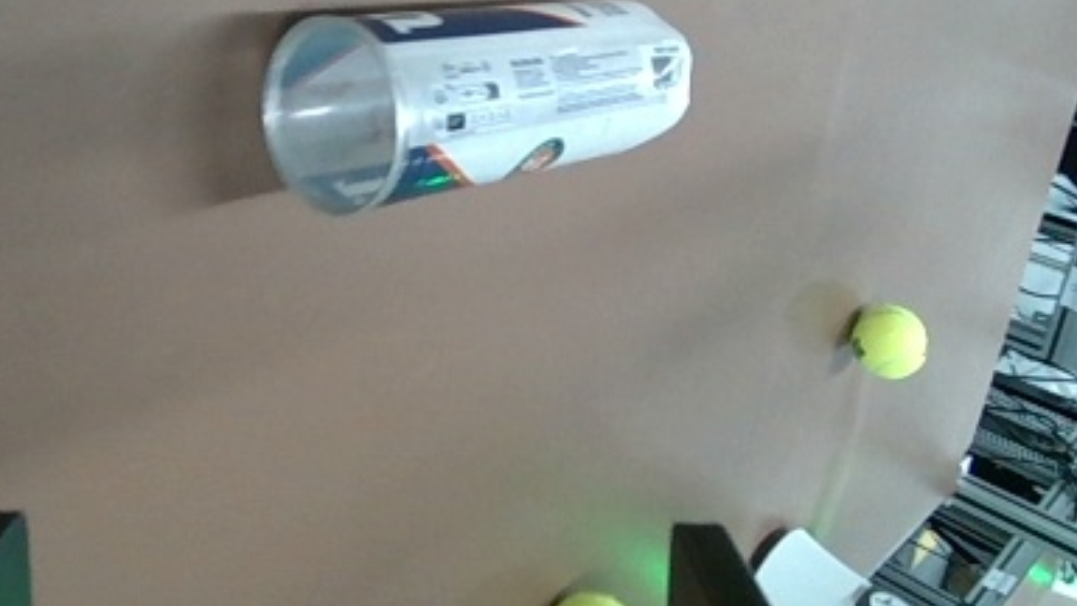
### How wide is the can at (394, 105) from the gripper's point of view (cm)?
Roughly 7.3 cm.

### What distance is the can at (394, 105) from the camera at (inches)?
Roughly 15.7 in.

